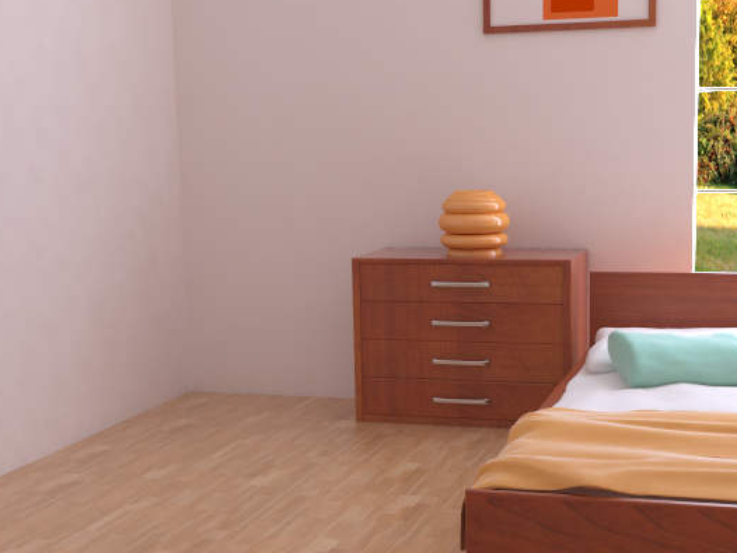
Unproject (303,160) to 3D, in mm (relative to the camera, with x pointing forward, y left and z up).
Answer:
(5054, 262, 467)

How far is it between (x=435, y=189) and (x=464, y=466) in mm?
1324

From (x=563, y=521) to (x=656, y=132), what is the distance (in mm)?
2366

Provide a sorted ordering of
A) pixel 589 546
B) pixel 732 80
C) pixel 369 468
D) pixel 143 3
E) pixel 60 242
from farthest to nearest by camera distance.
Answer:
1. pixel 732 80
2. pixel 143 3
3. pixel 60 242
4. pixel 369 468
5. pixel 589 546

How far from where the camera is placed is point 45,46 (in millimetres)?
4272

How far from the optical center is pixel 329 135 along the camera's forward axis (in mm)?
5009

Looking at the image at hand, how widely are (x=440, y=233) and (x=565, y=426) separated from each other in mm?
1958

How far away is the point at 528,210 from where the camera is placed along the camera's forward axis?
4.80 metres

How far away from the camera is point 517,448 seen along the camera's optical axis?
2.93 metres

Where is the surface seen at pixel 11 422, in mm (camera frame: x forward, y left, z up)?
(4075, 1167, -478)

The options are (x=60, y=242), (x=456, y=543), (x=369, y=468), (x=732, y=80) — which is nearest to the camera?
(x=456, y=543)

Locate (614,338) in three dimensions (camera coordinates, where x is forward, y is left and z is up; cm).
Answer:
(381, -76, -19)

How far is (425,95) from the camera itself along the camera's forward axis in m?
4.87

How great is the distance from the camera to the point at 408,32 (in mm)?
4864

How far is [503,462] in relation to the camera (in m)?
2.77

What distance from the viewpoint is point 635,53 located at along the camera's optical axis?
4.61 meters

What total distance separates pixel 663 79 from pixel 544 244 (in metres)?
0.75

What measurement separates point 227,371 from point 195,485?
1.44 m

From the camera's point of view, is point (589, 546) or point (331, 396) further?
point (331, 396)

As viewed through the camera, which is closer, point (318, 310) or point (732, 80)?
point (318, 310)

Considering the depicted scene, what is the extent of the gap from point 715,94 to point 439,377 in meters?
2.81

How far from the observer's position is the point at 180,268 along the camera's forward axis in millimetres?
5238

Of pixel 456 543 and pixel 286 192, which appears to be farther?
pixel 286 192
